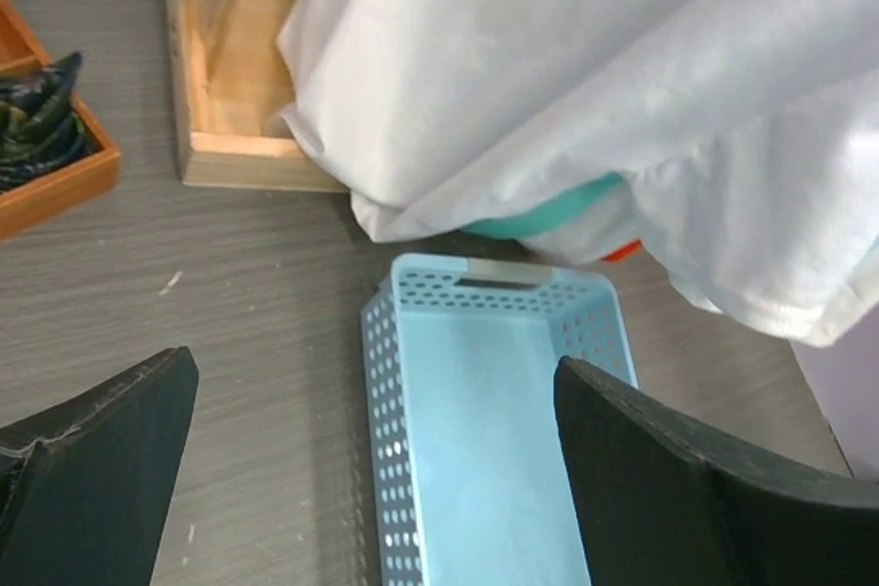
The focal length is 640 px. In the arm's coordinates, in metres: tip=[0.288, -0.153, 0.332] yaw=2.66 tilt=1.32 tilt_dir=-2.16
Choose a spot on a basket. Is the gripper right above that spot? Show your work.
Basket: pixel (485, 573)
Where the gripper would land: (181, 496)
Offset right in the image ≈ 0.230 m
Offset up in the image ≈ -0.046 m
Image right, in the arm's axes = (cos(yaw), sin(yaw)) = (cos(2.66), sin(2.66)) = (-0.886, 0.463)
Image up, in the arm's axes = (-sin(yaw), cos(yaw)) = (-0.463, -0.886)
Move = offset right × image right + offset up × image up = 0.230 × (-0.886, 0.463) + (-0.046) × (-0.463, -0.886) = (-0.182, 0.147) m
Goal = tip + move = (0.288, -0.153) + (-0.182, 0.147) = (0.106, -0.006) m
Length of the move = √((-0.182)² + 0.147²) = 0.234 m
Lined up (within 0.02 m)? 0.234 ≥ 0.02, so no
